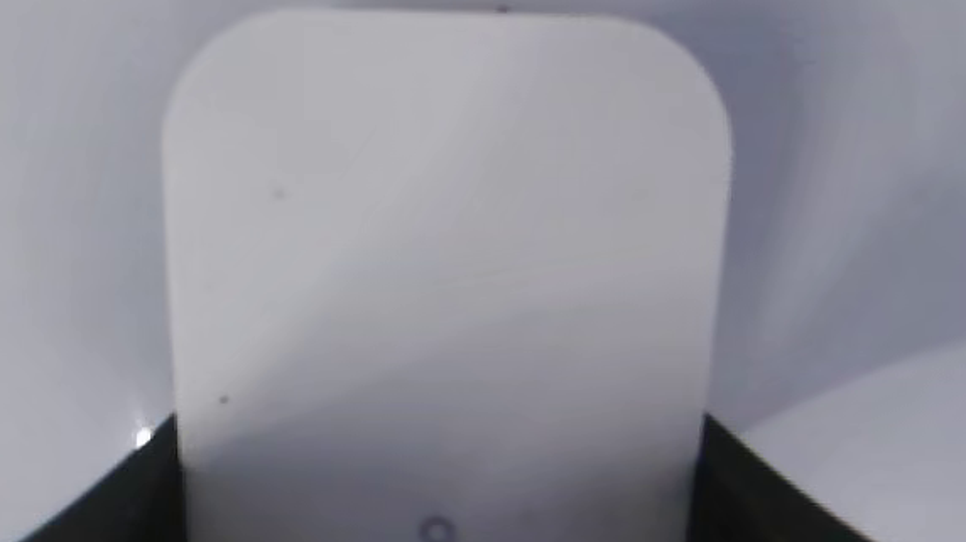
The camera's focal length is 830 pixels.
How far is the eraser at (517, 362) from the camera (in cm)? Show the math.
Physical span ≈ 6.0 cm
Opposite edges: (174, 362), (710, 362)
Apparent span = 710 - 174 = 536 px
Distance from the camera = focal length × physical span / apparent span = 830 × 6.0 / 536 = 9.3 cm
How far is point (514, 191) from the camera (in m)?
0.089
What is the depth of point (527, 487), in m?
0.096
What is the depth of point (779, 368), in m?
0.116
